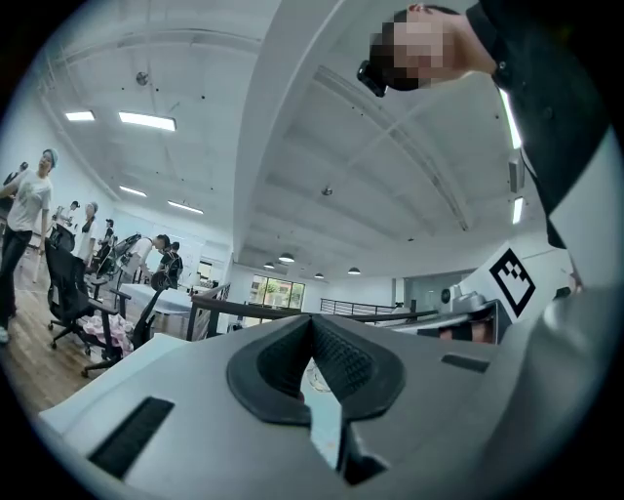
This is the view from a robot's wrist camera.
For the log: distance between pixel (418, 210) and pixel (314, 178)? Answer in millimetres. Best guess: 3122 mm.
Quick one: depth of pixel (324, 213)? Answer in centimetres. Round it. Maybe 469 cm.
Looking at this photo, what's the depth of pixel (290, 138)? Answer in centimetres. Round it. I'd estimate 228 cm.
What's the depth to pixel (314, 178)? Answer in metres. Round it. About 3.29 m.
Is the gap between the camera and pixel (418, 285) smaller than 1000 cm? yes
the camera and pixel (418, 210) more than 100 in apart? yes
